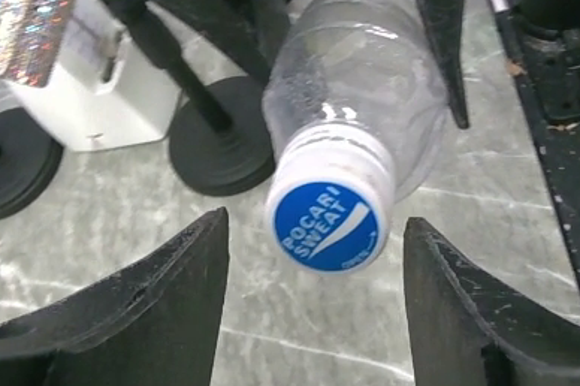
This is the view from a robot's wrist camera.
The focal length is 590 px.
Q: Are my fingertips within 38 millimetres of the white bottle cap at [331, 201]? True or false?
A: True
